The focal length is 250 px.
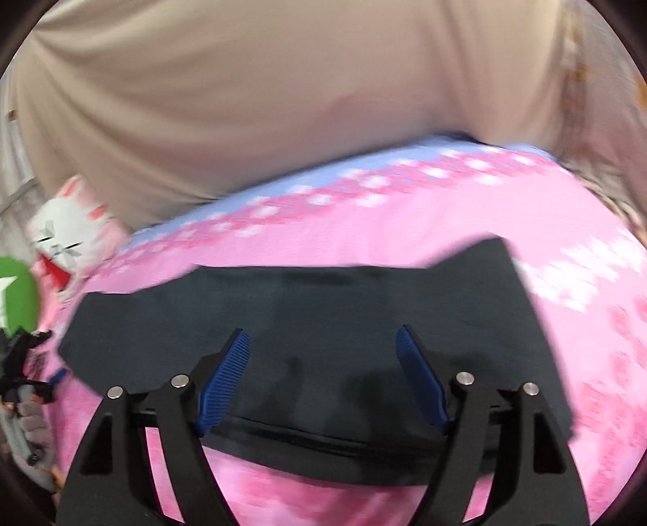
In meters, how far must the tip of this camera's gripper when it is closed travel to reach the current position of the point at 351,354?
0.04

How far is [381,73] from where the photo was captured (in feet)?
1.06

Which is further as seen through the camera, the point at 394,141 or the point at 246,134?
the point at 394,141

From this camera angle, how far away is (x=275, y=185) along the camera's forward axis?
0.49 meters

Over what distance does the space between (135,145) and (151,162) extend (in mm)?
64

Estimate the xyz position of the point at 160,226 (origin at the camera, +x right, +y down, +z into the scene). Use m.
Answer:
(-0.457, -0.107, 0.586)

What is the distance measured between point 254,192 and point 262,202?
0.07 metres

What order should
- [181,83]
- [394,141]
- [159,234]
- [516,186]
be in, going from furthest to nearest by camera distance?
1. [159,234]
2. [394,141]
3. [181,83]
4. [516,186]

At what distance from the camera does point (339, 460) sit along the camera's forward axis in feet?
0.34

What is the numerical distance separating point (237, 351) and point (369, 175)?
0.37 m

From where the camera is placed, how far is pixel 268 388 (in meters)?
0.15

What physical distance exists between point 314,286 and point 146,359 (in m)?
0.20

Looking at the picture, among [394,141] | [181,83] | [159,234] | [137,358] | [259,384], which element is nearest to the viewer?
[259,384]

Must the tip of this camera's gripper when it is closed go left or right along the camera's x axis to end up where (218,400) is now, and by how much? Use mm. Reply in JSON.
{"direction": "left", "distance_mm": 38}

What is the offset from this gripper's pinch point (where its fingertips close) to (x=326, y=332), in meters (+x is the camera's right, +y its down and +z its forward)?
(0.001, 0.014, 0.054)

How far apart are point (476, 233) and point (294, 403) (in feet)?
0.75

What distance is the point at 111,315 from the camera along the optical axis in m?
0.28

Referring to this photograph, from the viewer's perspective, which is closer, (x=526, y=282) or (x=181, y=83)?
(x=526, y=282)

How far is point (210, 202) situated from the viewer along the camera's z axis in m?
0.57

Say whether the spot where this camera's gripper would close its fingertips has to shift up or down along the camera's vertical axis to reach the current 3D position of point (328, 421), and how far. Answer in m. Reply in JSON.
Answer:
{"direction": "down", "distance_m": 0.055}

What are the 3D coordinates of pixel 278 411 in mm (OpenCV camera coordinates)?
(-29, 94, 138)

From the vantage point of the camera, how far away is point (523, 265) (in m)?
0.17

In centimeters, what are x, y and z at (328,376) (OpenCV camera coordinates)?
(0.4, 7.3, 15.3)

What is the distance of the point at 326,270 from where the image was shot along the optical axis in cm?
23.8

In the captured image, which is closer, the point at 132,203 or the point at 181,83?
the point at 181,83

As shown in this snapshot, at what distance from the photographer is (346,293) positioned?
0.21 meters

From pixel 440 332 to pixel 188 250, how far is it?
15.60 inches
